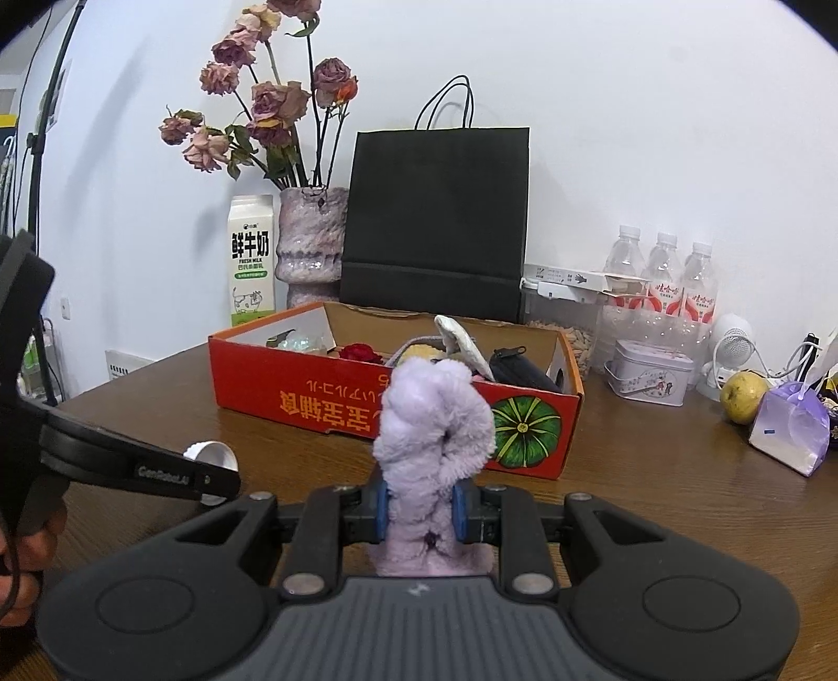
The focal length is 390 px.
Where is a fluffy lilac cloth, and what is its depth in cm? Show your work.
Pixel: (434, 440)
Opposite edges: (380, 466), (482, 468)
Size in pixels = √((482 − 380)² + (468 − 466)²) = 102 px
Physical size ≈ 3.1 cm
Distance from the camera = focal length × physical size ÷ size in pixels = 390 × 3.1 ÷ 102 = 11.9 cm
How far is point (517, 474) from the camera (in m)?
0.279
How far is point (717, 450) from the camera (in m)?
0.316
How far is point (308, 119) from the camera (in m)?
0.557
